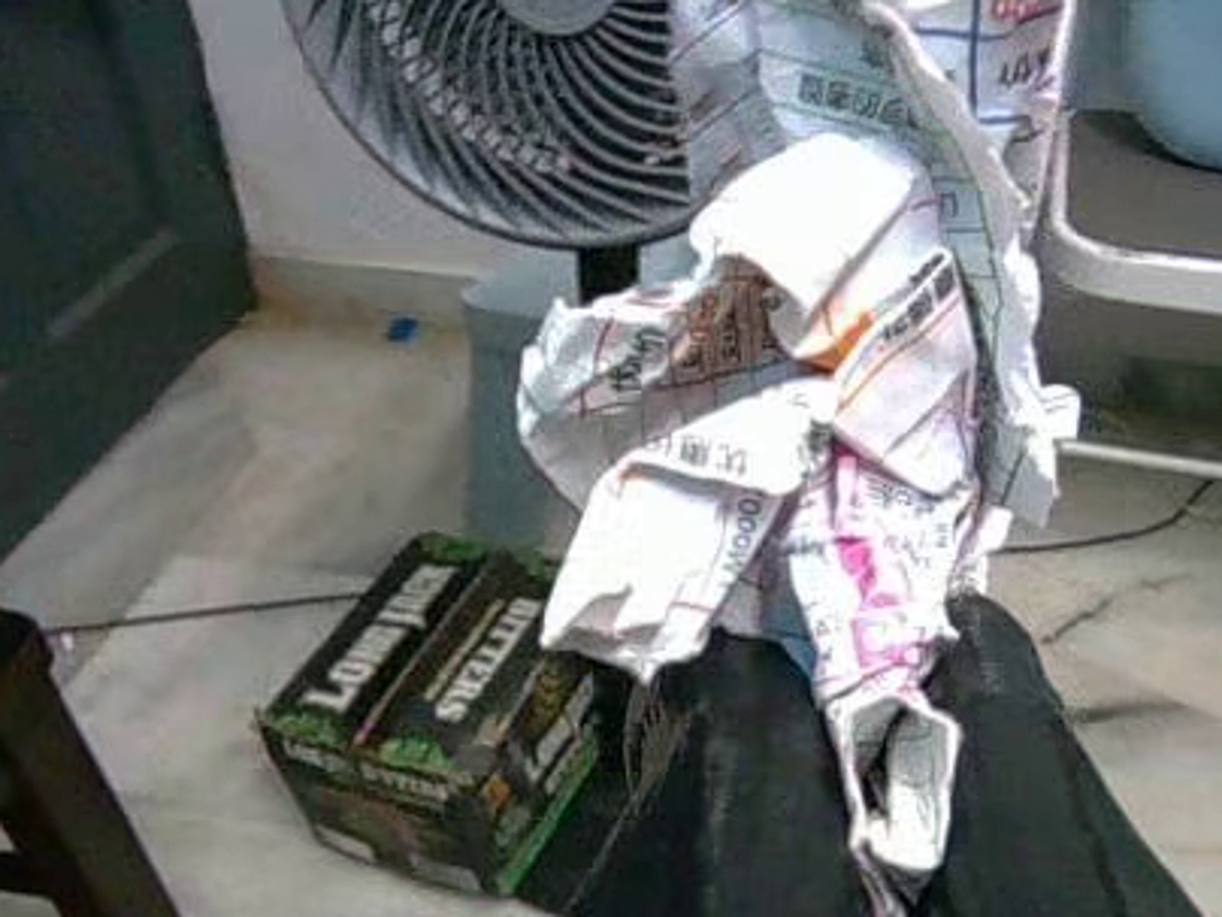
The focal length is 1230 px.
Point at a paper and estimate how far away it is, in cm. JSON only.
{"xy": [793, 434], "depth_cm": 8.1}
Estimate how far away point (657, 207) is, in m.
0.567
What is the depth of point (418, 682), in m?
0.894
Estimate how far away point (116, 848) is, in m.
0.662
